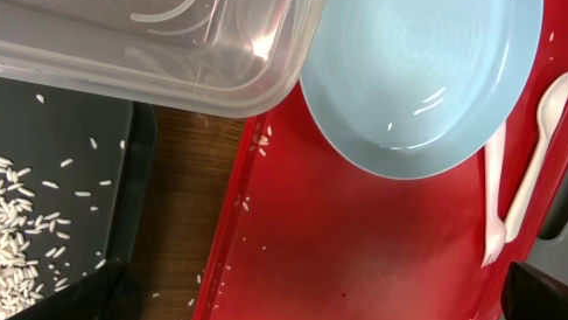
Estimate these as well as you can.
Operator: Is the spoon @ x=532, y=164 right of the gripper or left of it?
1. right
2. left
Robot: 1
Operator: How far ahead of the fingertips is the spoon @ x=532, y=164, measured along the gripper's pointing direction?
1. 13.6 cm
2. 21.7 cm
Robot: 2
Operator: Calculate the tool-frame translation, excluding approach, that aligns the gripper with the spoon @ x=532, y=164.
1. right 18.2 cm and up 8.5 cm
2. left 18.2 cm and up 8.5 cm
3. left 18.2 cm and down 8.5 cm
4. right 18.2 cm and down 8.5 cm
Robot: 4
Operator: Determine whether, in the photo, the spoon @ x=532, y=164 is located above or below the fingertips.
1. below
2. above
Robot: 2
